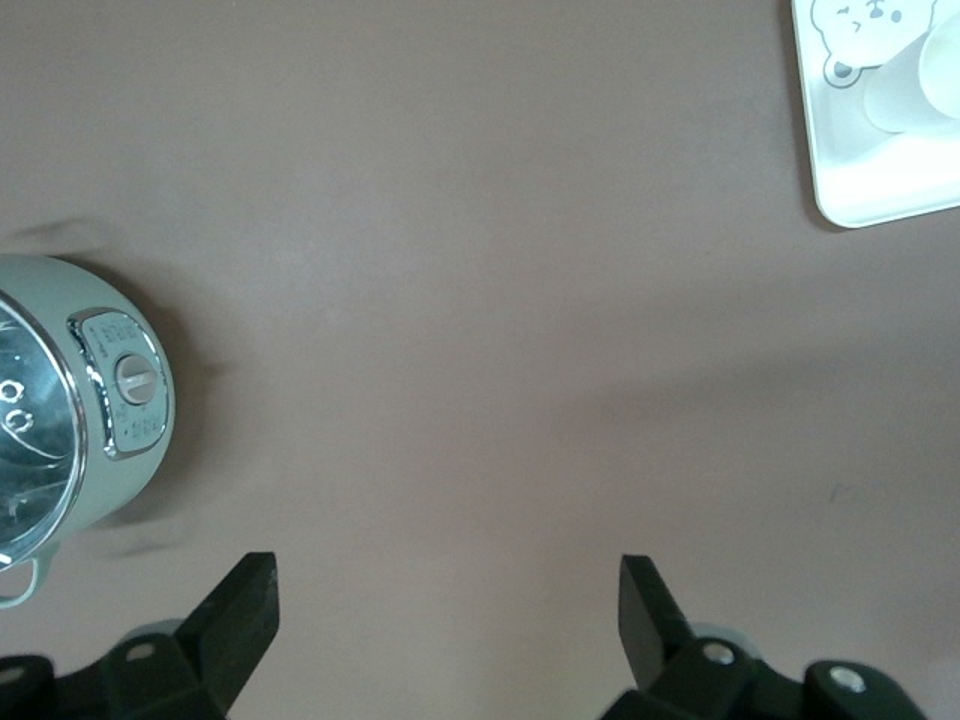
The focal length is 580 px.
Please find the distance between the pale green pot at column 74, row 404 and the gripper's fingertips. Measure in centimetres. Use a full sentence.

The fingertips are 37.8cm from the pale green pot at column 74, row 404.

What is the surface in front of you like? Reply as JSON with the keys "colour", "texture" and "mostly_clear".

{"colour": "greyish beige", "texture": "smooth and plain", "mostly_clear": true}

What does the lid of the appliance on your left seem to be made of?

It seems to be clear glass with a shiny metal rim.

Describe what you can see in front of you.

A pale green electric pot with a clear lid and a control knob is partly in view at the left, and a white tray with a cartoon animal face and a white cup on it is at the top right. Between them is a mostly bare surface. Two black gripper fingers reach in from the bottom of the view.

